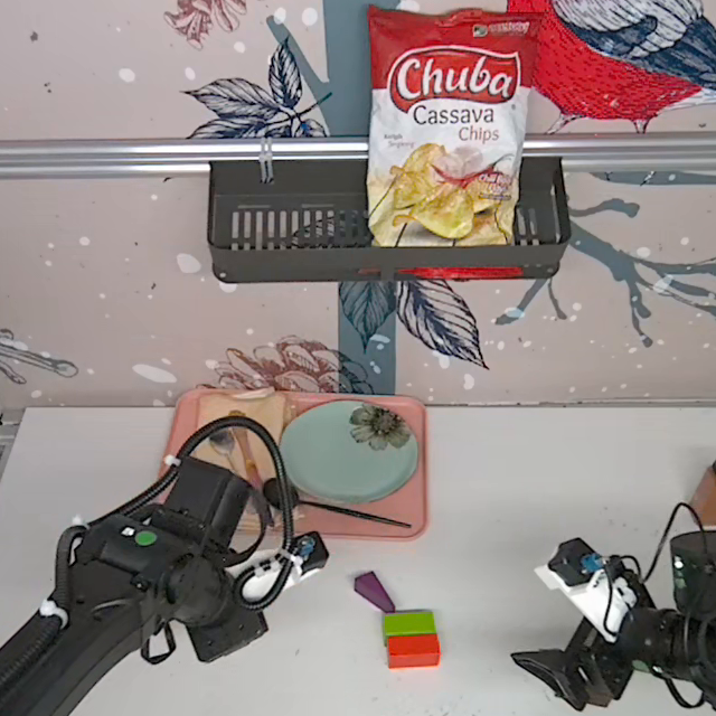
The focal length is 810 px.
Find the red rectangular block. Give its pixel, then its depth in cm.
(423, 651), 93.9 cm
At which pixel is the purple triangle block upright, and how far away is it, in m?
(367, 584), 1.007 m
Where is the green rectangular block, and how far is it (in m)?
(394, 623), 0.983 m
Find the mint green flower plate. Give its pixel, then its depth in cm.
(349, 451), 116.5 cm
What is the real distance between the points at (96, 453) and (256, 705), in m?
0.470
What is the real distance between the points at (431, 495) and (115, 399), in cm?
51.0
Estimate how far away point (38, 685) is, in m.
0.486
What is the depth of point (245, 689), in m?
0.945
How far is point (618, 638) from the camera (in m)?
0.711
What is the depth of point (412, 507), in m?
1.116
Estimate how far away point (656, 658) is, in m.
0.687
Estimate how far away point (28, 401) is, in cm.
125.2
